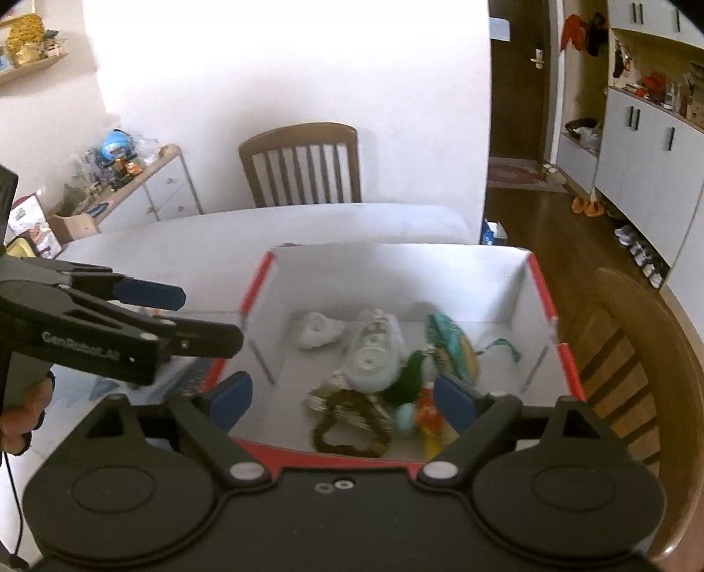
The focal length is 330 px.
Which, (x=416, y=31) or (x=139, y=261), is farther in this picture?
(x=416, y=31)

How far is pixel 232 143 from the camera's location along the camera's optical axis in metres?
1.181

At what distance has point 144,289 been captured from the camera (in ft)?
0.654

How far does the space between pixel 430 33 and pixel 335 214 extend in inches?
34.24

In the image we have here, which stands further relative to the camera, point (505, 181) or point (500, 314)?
point (505, 181)

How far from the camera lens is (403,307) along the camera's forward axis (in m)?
0.377

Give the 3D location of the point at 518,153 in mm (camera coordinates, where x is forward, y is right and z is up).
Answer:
(2445, 1558, 1333)

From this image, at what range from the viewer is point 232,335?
0.168 m

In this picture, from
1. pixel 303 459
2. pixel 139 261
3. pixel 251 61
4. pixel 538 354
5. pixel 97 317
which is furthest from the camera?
pixel 251 61

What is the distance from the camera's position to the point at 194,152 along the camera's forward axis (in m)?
1.206

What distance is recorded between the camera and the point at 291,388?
340mm

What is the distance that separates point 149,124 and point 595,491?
5.294 ft

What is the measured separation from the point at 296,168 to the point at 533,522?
4.303 ft

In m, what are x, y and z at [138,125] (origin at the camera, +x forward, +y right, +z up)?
(1.093, -0.927, 0.787)

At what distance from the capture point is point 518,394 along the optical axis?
0.299m

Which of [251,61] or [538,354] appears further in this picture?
[251,61]

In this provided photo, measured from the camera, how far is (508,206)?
2.030 m

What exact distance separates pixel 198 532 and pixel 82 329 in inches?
3.90

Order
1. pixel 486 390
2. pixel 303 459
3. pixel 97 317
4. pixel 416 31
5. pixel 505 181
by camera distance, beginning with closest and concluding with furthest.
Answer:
pixel 97 317, pixel 303 459, pixel 486 390, pixel 416 31, pixel 505 181

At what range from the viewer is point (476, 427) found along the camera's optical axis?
0.238 ft

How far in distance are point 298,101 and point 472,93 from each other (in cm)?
65.3

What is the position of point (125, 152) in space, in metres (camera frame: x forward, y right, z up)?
(1.042, -0.925, 0.624)

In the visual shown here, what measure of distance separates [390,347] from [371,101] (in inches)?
42.70
